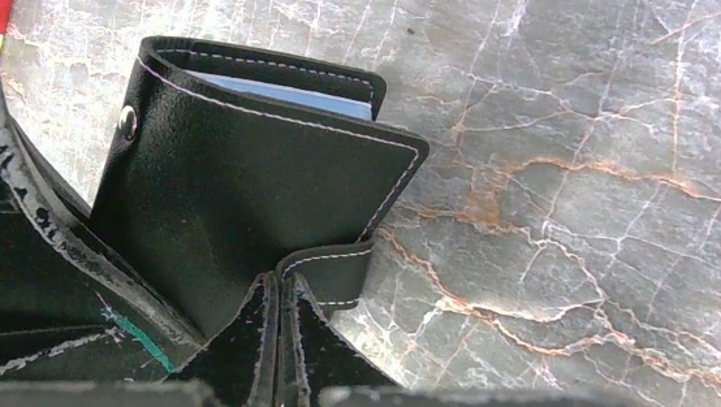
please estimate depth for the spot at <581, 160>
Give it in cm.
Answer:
14.7 cm from the camera.
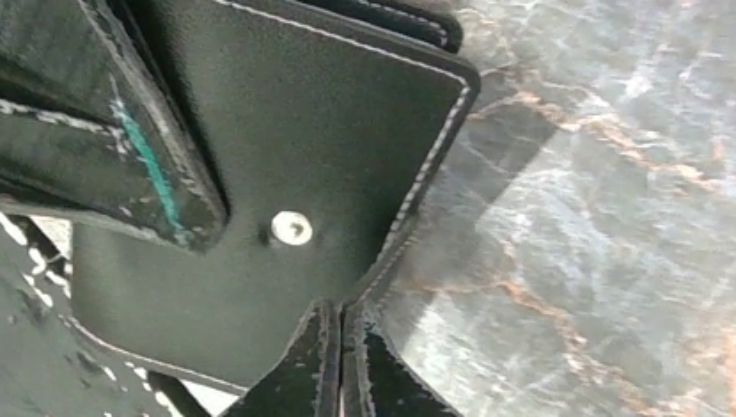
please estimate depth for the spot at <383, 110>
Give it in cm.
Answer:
15.9 cm from the camera.
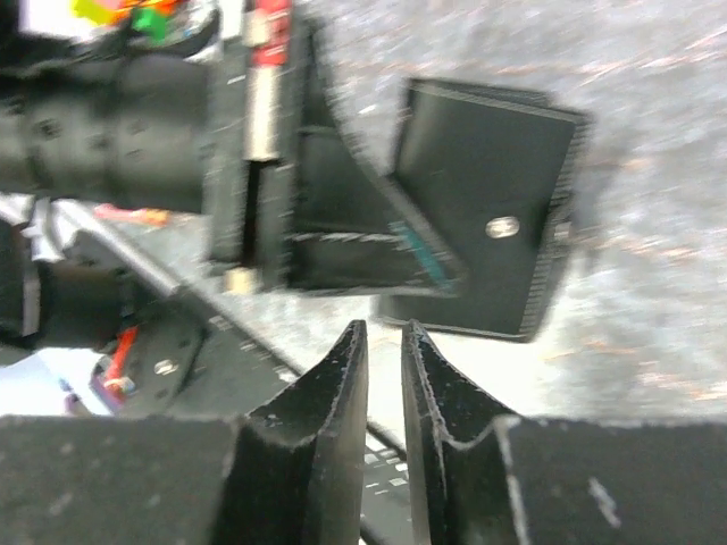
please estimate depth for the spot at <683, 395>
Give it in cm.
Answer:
19.1 cm from the camera.
